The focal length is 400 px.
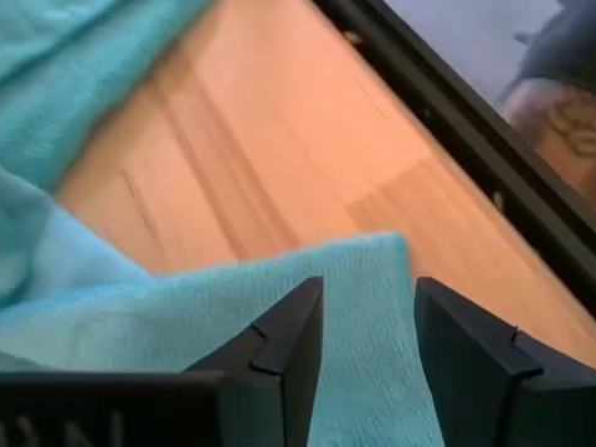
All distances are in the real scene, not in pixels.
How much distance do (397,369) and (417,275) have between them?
0.035 metres

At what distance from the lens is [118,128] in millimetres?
205

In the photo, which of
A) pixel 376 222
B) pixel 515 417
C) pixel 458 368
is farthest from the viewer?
pixel 376 222

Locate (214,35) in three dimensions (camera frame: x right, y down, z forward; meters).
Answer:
(-0.044, -0.100, 0.219)

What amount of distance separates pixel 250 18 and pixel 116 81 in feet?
0.252

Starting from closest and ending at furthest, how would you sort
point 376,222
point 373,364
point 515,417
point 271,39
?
1. point 515,417
2. point 373,364
3. point 376,222
4. point 271,39

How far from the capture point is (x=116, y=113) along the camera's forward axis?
209 mm

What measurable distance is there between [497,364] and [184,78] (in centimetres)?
19.7

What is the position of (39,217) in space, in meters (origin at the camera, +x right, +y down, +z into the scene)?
(-0.105, -0.002, 0.173)

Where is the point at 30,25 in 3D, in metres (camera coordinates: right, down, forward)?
(-0.140, -0.104, 0.225)

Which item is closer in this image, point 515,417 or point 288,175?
point 515,417

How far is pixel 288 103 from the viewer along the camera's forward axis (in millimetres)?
192

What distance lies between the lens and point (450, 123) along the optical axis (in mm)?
168

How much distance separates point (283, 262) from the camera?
15.1 centimetres

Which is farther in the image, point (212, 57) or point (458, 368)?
point (212, 57)

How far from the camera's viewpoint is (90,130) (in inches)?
8.02

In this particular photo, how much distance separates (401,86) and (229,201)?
97mm

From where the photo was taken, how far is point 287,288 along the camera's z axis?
0.149 meters

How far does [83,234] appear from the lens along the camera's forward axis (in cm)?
17.5

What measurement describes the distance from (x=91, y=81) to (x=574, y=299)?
0.232 metres

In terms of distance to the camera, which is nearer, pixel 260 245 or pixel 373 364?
pixel 373 364

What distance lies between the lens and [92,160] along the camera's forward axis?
0.199 metres

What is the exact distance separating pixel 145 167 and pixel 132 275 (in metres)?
0.054
